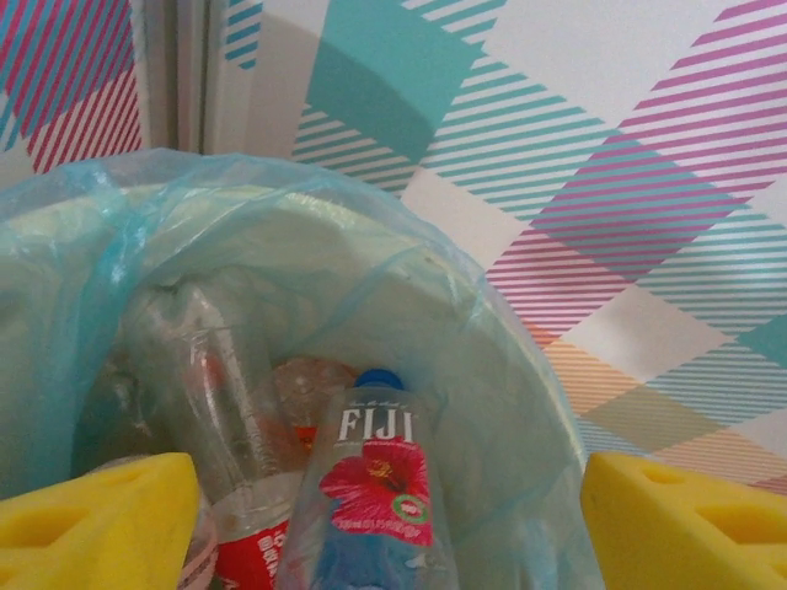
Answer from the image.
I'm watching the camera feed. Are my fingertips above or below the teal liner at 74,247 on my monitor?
Below
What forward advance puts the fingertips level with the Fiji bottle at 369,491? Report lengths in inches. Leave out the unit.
2.2
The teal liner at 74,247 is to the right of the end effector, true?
No
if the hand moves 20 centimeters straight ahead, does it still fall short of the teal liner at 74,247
No
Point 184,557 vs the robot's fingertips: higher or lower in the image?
Lower
